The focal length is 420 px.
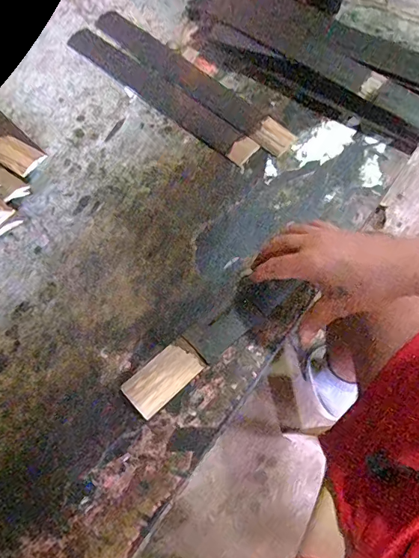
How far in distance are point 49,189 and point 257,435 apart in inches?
26.26

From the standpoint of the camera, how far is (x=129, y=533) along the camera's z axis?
0.367 meters

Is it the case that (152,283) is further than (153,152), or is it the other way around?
(153,152)

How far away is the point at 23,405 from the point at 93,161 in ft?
1.006

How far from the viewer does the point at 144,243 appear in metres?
0.492

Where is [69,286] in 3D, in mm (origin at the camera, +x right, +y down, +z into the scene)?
(-157, 9, 473)

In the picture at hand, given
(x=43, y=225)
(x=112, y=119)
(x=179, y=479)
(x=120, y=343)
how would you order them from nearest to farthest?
(x=179, y=479), (x=120, y=343), (x=43, y=225), (x=112, y=119)

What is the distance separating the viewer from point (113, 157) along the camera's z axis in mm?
545

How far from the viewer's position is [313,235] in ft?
1.307

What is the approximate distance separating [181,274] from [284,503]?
0.616m

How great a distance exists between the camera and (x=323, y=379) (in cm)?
82.0

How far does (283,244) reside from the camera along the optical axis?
0.407 m

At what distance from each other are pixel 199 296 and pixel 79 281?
0.137 metres

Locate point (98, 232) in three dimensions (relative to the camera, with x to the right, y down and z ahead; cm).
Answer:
(-13.2, -5.6, 50.1)

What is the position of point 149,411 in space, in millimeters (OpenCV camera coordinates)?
(-59, 129, 411)

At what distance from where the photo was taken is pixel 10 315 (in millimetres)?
461

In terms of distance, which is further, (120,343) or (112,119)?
(112,119)

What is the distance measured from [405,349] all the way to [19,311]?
43.0cm

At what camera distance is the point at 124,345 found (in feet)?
1.460

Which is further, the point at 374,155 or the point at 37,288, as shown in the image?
the point at 374,155

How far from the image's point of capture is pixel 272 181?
525 millimetres

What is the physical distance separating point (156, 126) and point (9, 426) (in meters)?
0.402

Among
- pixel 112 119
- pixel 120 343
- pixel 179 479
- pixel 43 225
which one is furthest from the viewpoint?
pixel 112 119
